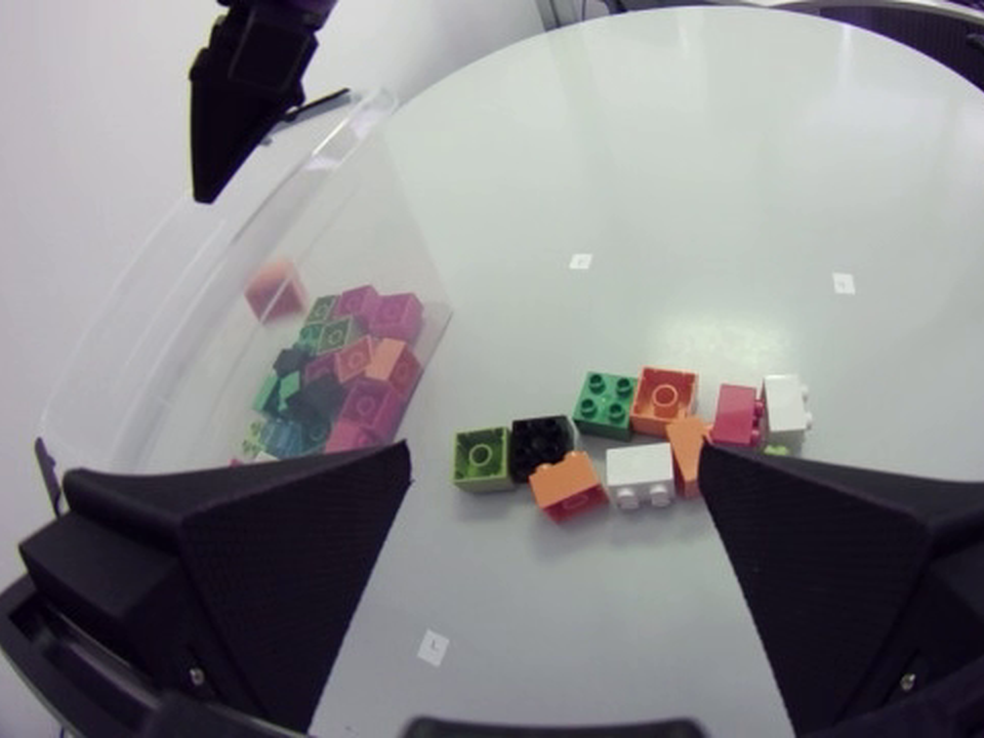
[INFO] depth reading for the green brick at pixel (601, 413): 24.8 centimeters
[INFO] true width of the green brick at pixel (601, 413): 2.8 centimeters
